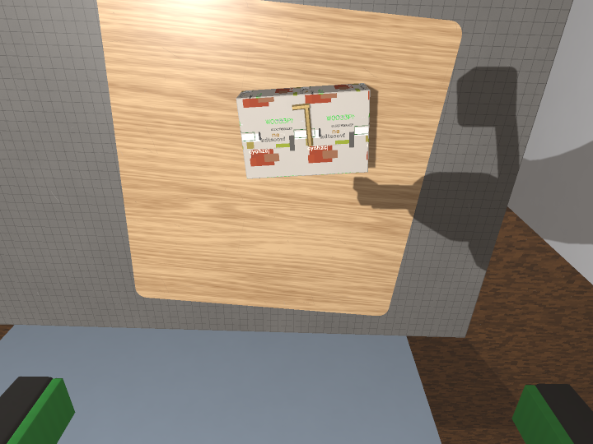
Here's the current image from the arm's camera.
What 3D move, in the hand's own frame, puts the fingertips on the hex key near (307,120) in cm? -> 0.9cm to the right / 0.3cm up / 28.8cm forward
You're trying to reach the surface at (86,133). Move left or right? -> left
What's the along-axis gap between the gripper tips and the box near (286,131) in cm? -> ~29.2cm
Which way to the surface at (530,65) from the tool tip, left or right? -> right
how much sideways and how much vertical for the gripper to target the surface at (277,22)
Answer in cm. -> 1.8cm to the left / 8.2cm up
Do we move right or left to line up with the box near (286,131)? -> left
How far past the fingertips, in the pointing direction, is the surface at (86,133) in cm? -> ~33.5cm
